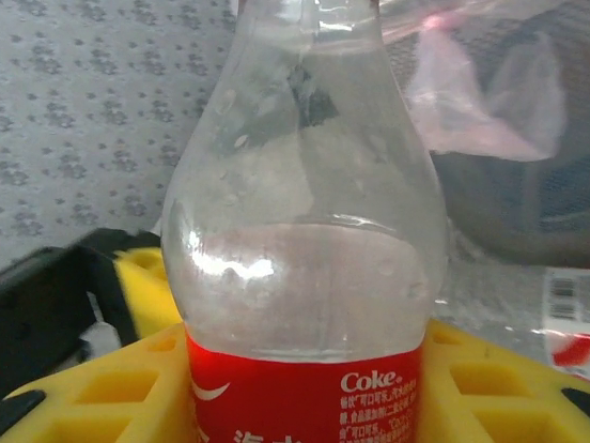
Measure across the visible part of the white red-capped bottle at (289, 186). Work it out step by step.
Real size ≈ 4.7 cm
Edges: (170, 186), (437, 186)
Apparent size = 437 - 170 = 267 px
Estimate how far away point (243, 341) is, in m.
0.061
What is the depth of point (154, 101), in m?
0.773
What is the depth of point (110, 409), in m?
0.059
